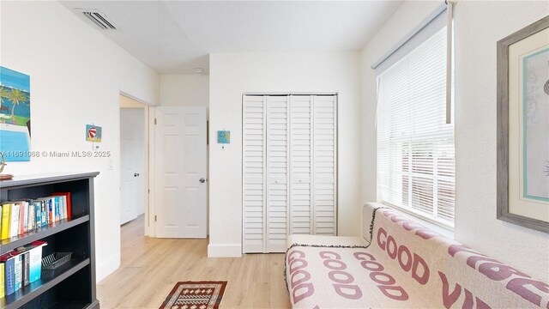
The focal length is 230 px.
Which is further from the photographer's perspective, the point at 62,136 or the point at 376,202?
the point at 376,202

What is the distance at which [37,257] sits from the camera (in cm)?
154

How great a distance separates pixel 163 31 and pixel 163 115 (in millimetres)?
1487

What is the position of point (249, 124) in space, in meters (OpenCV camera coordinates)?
(-0.32, -0.39, 2.98)

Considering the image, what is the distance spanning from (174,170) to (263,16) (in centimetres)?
254

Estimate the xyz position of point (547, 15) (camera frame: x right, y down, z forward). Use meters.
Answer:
(1.09, -0.55, 0.93)

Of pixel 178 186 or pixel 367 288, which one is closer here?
pixel 367 288

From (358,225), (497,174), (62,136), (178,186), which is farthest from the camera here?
(178,186)

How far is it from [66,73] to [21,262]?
1.51 m

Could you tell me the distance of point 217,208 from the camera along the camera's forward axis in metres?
2.93

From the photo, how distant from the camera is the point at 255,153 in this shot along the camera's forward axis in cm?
299

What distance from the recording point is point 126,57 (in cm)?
288

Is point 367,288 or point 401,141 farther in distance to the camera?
point 401,141

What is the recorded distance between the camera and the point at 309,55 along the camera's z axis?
2.94 m

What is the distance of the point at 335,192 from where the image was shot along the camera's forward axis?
2.98 metres

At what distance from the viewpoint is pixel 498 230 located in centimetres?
115

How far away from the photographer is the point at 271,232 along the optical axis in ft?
9.79

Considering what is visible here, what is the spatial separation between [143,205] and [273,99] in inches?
154

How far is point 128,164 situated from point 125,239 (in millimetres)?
1610

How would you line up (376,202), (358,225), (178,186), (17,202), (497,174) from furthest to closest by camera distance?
(178,186)
(358,225)
(376,202)
(17,202)
(497,174)

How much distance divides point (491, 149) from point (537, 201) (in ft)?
1.01

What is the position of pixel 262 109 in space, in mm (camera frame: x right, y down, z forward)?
(-158, -573, 2973)

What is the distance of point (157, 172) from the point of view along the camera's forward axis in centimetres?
360
